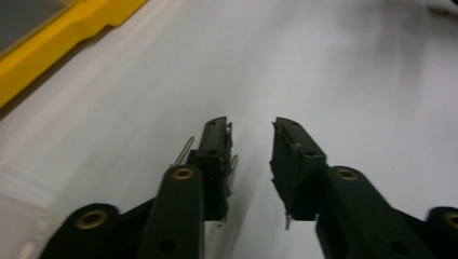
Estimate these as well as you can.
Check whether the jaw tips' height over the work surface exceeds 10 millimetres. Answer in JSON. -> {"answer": true}
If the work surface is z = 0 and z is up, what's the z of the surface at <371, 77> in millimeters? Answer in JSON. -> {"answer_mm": 0}
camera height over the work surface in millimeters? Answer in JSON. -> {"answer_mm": 126}
